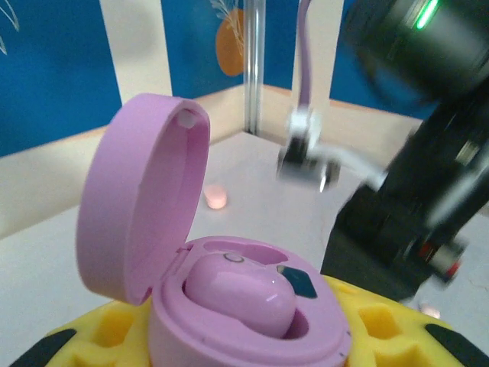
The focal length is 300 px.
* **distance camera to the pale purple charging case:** 0.042 metres
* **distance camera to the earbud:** 0.052 metres
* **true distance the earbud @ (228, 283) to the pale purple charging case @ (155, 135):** 0.028 metres
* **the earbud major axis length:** 0.020 metres
